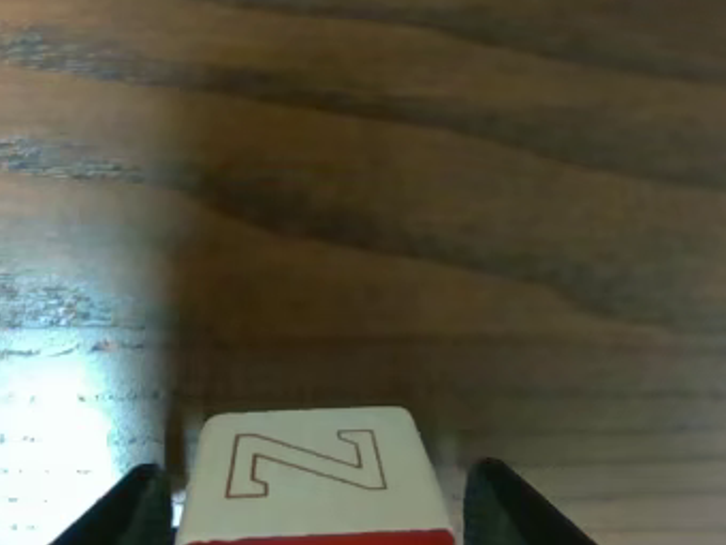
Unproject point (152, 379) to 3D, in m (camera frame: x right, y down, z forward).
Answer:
(-0.030, 0.015, 0.097)

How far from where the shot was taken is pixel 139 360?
97mm

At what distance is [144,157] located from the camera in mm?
91

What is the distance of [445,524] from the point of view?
74 millimetres

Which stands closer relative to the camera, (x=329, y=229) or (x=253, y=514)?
(x=253, y=514)

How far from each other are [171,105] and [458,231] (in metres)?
0.042

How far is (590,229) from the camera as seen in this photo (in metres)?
0.099

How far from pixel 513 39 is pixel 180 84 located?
0.044 meters

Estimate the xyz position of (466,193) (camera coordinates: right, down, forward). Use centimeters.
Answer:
(1.4, -1.1, 9.6)

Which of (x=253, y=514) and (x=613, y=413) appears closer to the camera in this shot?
(x=253, y=514)

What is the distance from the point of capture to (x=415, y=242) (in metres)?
0.097

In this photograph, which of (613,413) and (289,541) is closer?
(289,541)

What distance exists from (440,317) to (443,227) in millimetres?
13

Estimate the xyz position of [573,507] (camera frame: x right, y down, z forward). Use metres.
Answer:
(0.032, 0.036, 0.109)

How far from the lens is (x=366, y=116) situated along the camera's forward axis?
0.093 meters

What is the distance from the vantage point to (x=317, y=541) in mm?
72

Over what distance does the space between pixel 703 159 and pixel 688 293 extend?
0.063 feet

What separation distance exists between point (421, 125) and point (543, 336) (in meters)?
0.035

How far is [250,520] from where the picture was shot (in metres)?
0.074

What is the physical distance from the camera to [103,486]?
0.100 meters

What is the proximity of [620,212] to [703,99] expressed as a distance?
18mm
